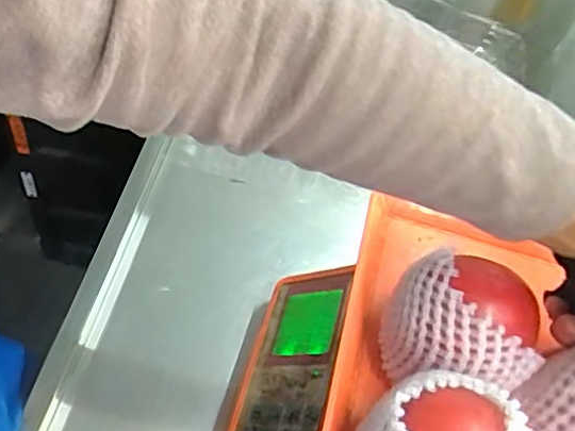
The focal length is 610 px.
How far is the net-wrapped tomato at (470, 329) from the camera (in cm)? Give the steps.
Opposite edges: (380, 320), (540, 320)
Actual size ≈ 9.4 cm
Size in the image = 540 - 380 = 160 px
Depth = focal length × actual size / size in the image = 610 × 9.4 / 160 = 35.8 cm
